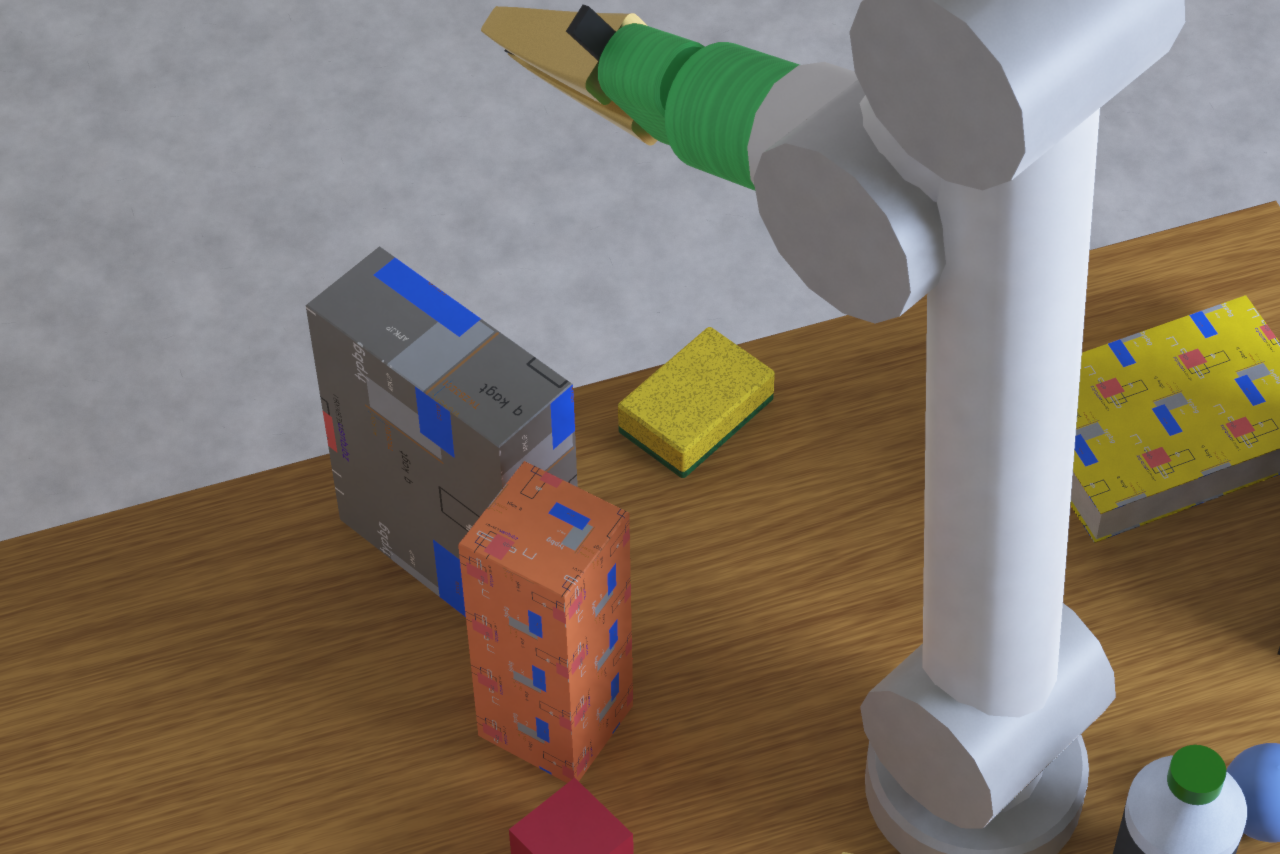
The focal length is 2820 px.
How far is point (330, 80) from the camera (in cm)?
310.6
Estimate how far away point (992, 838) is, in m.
1.599
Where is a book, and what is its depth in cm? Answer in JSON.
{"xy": [1175, 418], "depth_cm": 178.2}
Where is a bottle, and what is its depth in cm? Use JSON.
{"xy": [1183, 807], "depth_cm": 152.0}
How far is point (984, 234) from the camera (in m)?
1.250
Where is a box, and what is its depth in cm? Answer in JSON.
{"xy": [549, 621], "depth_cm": 152.9}
